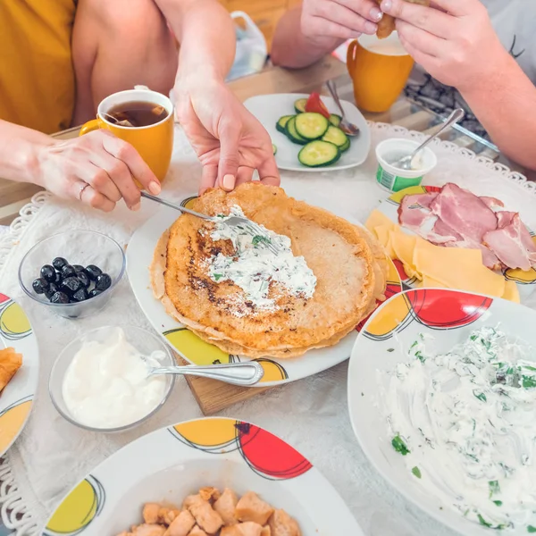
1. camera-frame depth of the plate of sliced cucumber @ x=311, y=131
978 mm.
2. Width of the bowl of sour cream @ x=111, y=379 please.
110 mm.
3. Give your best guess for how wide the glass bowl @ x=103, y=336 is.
113 mm.
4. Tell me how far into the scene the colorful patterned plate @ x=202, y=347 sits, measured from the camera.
708 mm.
